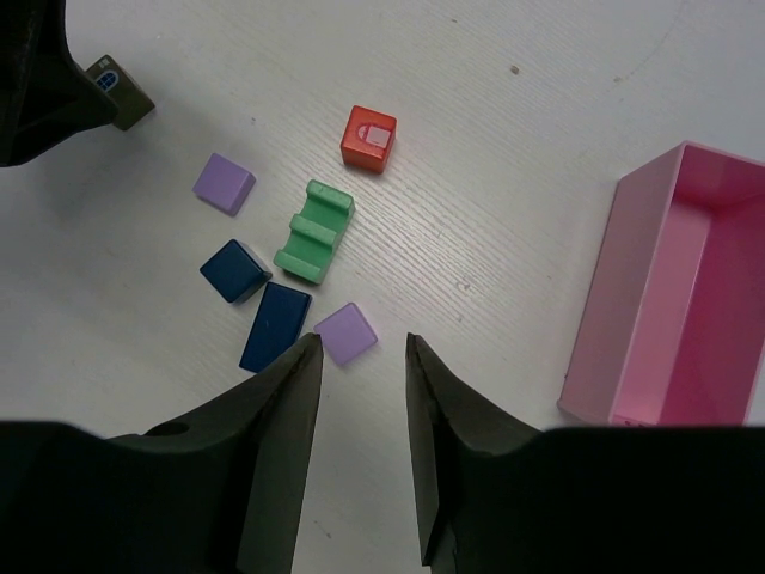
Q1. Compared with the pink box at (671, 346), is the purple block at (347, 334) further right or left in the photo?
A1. Left

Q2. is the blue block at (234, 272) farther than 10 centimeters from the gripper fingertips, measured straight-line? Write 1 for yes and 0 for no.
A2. 1

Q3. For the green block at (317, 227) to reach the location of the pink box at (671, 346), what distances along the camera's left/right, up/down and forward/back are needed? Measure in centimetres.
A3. Right: 24.1 centimeters, down: 7.8 centimeters, forward: 2.9 centimeters

